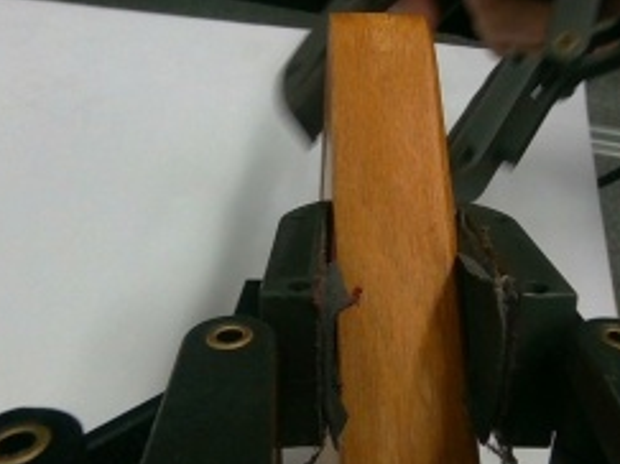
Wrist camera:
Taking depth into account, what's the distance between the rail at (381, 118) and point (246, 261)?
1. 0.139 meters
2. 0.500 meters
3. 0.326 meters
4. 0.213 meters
4
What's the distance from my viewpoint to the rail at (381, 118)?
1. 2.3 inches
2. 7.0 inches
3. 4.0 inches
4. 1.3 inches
3
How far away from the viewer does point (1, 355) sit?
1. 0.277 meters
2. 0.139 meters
1
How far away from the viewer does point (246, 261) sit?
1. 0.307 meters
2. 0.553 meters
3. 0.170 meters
1
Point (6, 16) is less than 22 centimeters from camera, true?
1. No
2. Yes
1
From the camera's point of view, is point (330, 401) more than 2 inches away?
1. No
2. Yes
2
